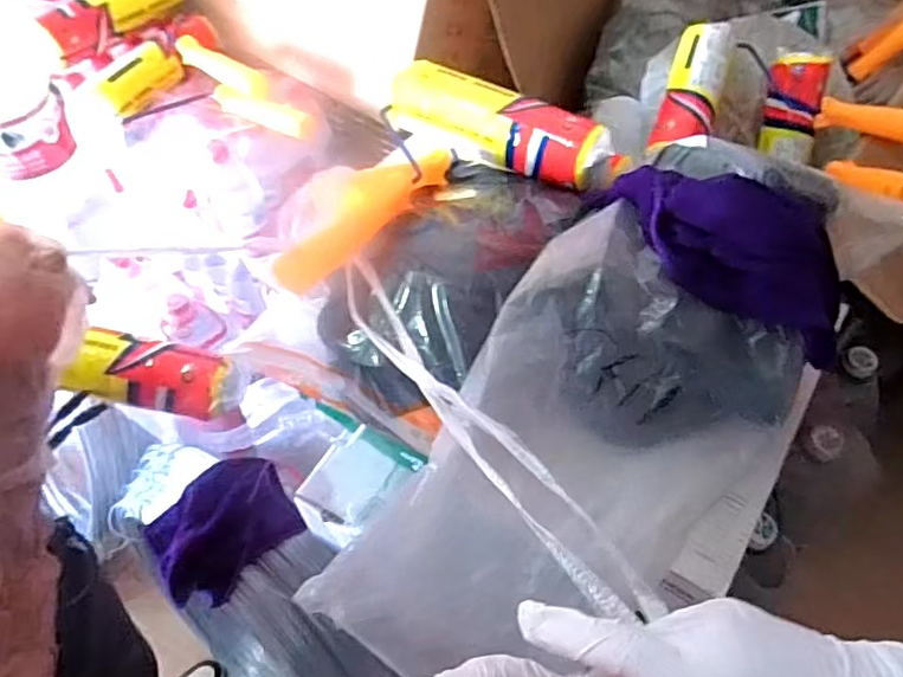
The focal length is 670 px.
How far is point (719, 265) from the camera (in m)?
0.526
